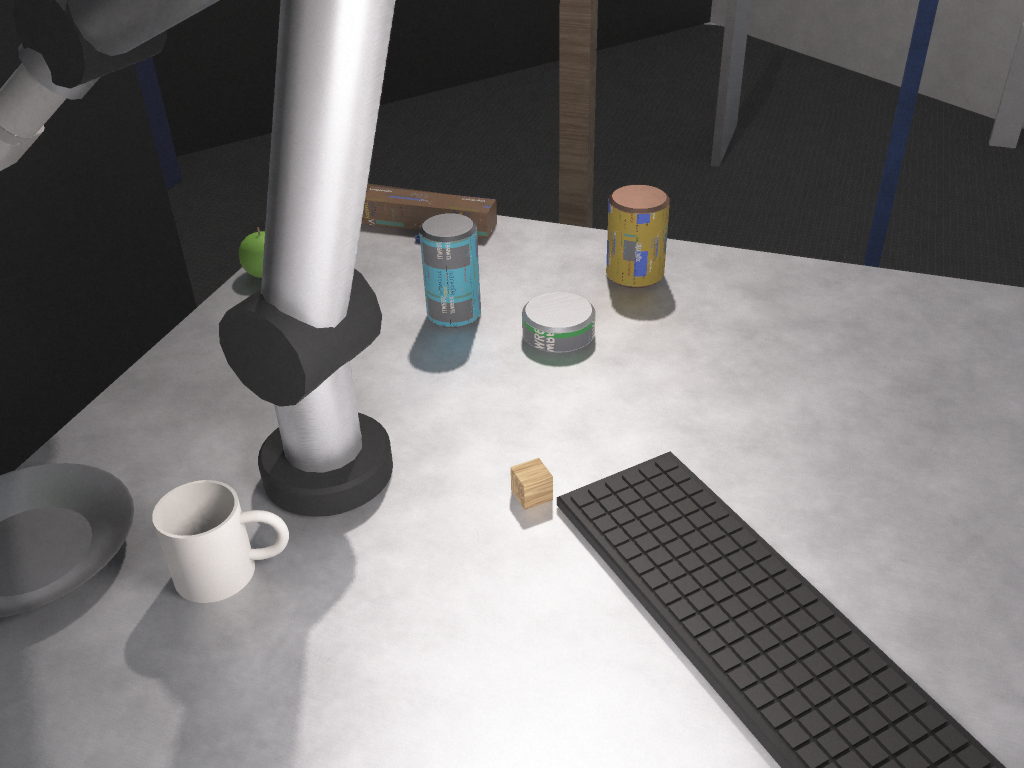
Taking depth into account, the cube @ (531, 483) and the box @ (424, 207) are 573 mm apart.
The image puts the box @ (424, 207) at a depth of 1350 mm.
Measured from the camera, the farther of the cube @ (531, 483) and the surface at (729, 140) is the surface at (729, 140).
The surface at (193, 158) is more remote from the camera than the surface at (925, 694) by 3214 mm.
From where the picture was taken, the can @ (637, 235) is about 1187 mm away.
